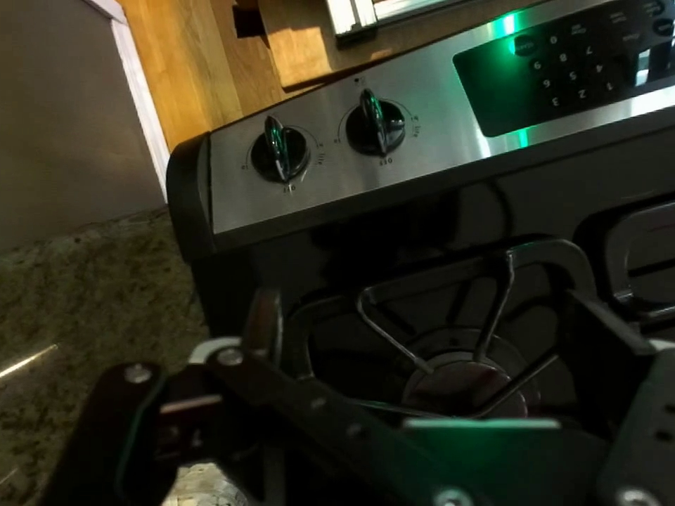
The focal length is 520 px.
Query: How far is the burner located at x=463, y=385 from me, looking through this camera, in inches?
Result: 14.0 inches
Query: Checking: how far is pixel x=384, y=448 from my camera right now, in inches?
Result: 3.2 inches
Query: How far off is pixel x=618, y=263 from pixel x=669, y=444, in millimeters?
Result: 314 millimeters
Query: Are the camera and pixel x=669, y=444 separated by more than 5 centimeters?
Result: Yes
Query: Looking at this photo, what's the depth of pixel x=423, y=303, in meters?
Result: 0.370 meters
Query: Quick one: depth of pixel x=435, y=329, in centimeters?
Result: 36.9 centimeters
